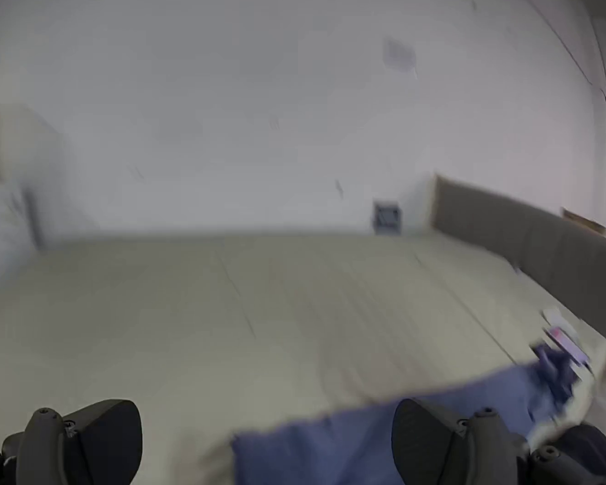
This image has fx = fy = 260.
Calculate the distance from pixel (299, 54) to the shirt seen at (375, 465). 57.2 in.
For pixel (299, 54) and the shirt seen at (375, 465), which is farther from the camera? Pixel (299, 54).
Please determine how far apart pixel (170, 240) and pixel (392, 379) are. 39.3 in.
